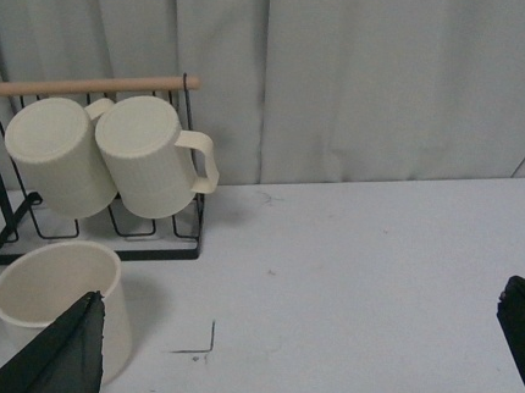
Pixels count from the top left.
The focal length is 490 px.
To grasp the cup at (145, 145), the gripper must open about 3 inches.
